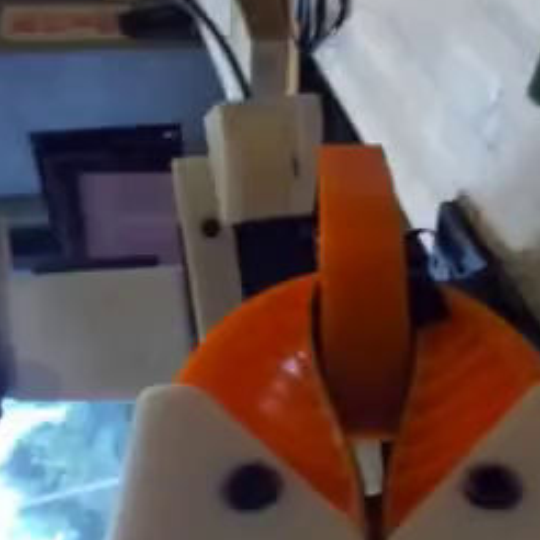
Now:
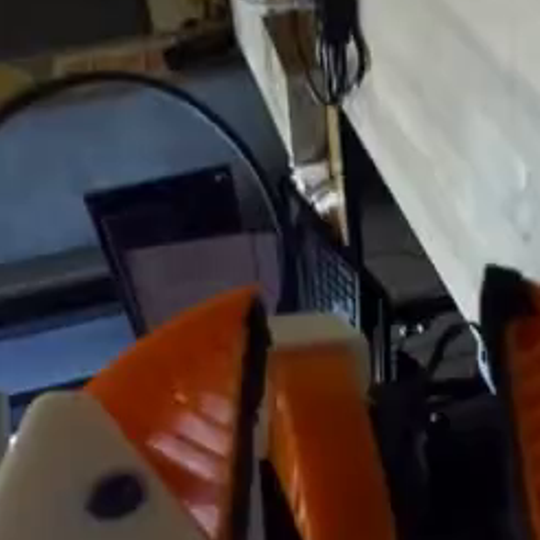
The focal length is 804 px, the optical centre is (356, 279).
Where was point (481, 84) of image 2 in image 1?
[464, 12]
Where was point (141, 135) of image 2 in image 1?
[85, 96]
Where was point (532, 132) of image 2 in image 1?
[508, 50]
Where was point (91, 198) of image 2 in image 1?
[37, 136]
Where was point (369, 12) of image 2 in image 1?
out of view
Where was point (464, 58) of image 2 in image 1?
out of view
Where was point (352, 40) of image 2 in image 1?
out of view
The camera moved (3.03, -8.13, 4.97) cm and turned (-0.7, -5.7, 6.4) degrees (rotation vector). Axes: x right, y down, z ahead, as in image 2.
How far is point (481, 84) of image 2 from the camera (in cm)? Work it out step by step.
In image 1: (464, 12)
Lens distortion: small
Without the rotation = (464, 12) rotated by (0.7, 5.7, -6.4) degrees = (515, -19)
Disparity in y = -19 - 84 = -103 px
Pixels from centre = -19 - 279 = -298 px
Depth = (focal length * move down - pixels from centre * move ahead) / disparity = (804 * (-8.13) - (-298) * 4.97) / (-103) = (-6536.52 - (-1481.06)) / (-103) = -5055.46 / (-103) = 49.1 cm
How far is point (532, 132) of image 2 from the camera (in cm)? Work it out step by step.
In image 1: (508, 50)
Lens distortion: small
Without the rotation = (508, 50) rotated by (0.7, 5.7, -6.4) degrees = (565, 14)
Disparity in y = 14 - 132 = -118 px
Pixels from centre = 14 - 279 = -265 px
Depth = (focal length * move down - pixels from centre * move ahead) / disparity = (804 * (-8.13) - (-265) * 4.97) / (-118) = (-6536.52 - (-1317.05)) / (-118) = -5219.47 / (-118) = 44.2 cm
